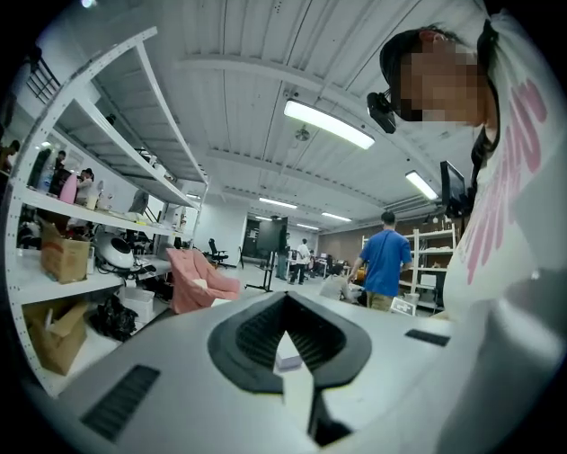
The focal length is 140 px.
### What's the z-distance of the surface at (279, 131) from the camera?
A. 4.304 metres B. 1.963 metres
B

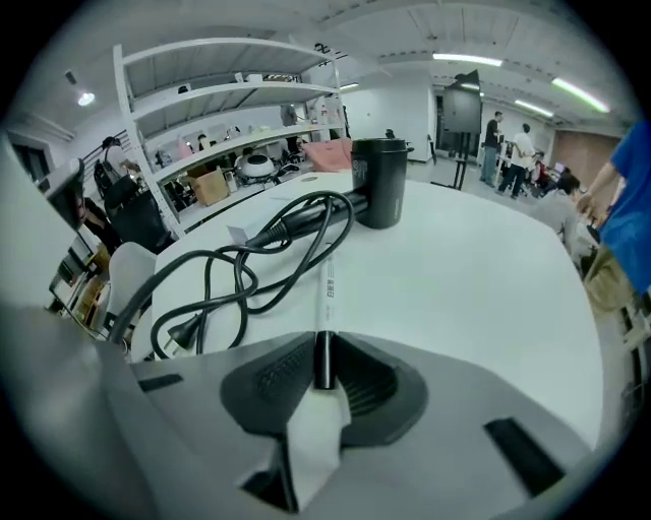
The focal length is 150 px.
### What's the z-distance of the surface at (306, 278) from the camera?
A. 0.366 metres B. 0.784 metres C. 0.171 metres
C

